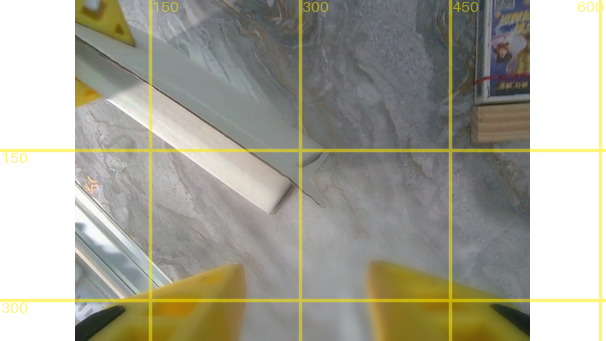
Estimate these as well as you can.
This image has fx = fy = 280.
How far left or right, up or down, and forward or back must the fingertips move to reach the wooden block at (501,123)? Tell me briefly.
16.0 centimeters right, 1.2 centimeters up and 14.9 centimeters forward from the fingertips.
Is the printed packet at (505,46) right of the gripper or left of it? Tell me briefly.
right
